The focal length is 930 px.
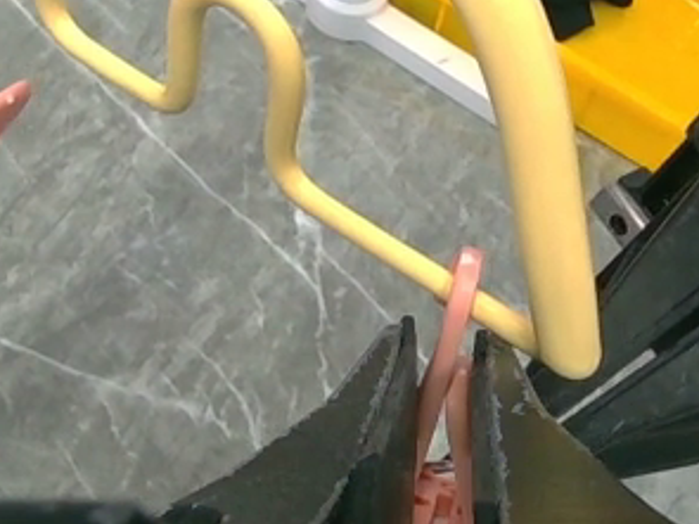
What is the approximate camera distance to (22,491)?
461 millimetres

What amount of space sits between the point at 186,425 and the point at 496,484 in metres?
0.421

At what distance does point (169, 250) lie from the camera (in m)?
0.553

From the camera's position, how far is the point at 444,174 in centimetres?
62.2

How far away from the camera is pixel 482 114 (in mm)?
657

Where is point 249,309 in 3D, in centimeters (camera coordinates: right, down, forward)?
(-5.4, 2.6, 53.8)

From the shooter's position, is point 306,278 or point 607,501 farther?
point 306,278

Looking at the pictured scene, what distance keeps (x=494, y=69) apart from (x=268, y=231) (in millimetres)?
472

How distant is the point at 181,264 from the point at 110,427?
0.106 metres

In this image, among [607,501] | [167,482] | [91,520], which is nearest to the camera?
[91,520]

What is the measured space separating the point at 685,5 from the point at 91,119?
0.504 m

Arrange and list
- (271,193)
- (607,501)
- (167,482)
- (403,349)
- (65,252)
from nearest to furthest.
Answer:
(607,501) → (403,349) → (167,482) → (65,252) → (271,193)

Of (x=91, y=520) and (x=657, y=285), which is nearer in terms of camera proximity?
(x=91, y=520)

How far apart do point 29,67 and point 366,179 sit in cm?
22.4

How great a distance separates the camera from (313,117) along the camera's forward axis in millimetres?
633

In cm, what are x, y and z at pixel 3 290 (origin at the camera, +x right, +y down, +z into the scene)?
(-18.1, 1.5, 52.2)

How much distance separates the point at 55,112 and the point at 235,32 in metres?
0.141

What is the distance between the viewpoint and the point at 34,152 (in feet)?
1.903

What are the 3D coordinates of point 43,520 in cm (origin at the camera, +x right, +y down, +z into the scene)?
(-1.1, 1.0, 3.6)

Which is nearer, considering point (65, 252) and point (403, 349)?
point (403, 349)

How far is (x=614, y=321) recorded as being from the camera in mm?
171

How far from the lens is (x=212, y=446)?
19.17 inches

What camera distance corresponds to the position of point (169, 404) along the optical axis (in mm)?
497
